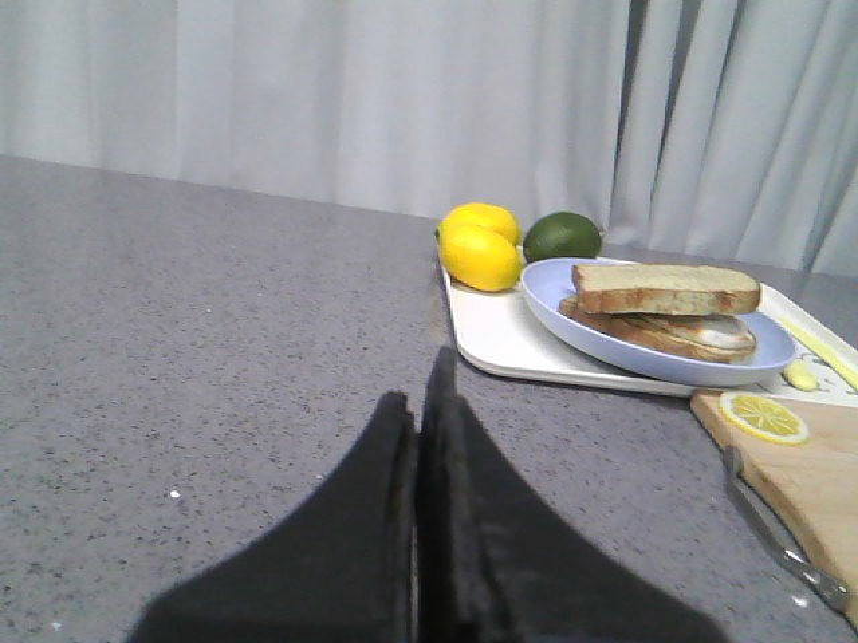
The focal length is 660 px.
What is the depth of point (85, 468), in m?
0.33
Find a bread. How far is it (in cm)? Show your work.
Pixel: (668, 287)
Edge pixels: (576, 288), (759, 292)
Span in pixels = sqrt((759 - 576)^2 + (292 - 288)^2) = 183 px
Real span ≈ 13.8 cm
Depth = focal length * real span / span in pixels = 660 * 13.8 / 183 = 49.8 cm
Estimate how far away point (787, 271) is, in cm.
85.4
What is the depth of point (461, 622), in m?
0.07
